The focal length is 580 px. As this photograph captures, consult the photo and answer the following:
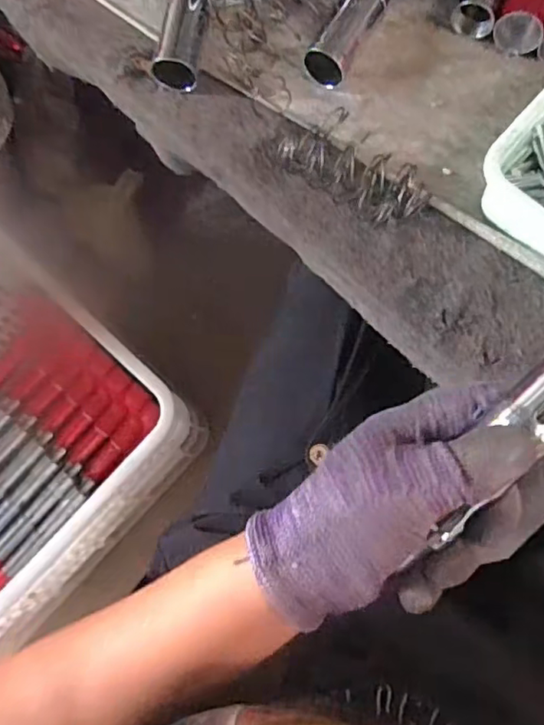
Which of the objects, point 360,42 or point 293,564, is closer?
point 293,564

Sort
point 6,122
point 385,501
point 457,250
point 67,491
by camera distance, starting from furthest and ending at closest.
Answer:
1. point 67,491
2. point 6,122
3. point 457,250
4. point 385,501

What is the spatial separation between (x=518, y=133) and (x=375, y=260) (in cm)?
10.3

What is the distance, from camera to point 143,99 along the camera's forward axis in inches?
14.44

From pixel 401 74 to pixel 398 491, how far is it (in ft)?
0.910

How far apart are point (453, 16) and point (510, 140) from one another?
121mm

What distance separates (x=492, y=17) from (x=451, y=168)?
0.102 meters

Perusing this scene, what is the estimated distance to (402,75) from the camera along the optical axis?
36.4cm

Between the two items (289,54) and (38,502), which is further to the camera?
(38,502)

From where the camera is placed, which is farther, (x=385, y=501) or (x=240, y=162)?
(x=240, y=162)

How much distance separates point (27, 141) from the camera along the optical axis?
88.3 cm

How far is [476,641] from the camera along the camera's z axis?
0.359 meters

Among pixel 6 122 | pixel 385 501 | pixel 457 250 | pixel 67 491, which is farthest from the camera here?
pixel 67 491

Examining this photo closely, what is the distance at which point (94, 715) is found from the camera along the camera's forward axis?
259 mm

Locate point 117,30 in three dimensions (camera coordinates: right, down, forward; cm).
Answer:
(-10.2, -22.0, 37.6)

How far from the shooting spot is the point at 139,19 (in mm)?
381

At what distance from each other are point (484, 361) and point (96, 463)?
2.164 feet

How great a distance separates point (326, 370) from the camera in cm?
42.3

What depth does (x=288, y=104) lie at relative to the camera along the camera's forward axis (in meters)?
0.356

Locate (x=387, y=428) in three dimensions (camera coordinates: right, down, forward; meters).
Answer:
(0.050, 0.028, 0.248)

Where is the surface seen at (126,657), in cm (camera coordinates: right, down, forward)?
(-6.4, 13.1, 26.2)

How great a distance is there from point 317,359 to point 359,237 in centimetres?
11.7

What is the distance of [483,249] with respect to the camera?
33.7 centimetres
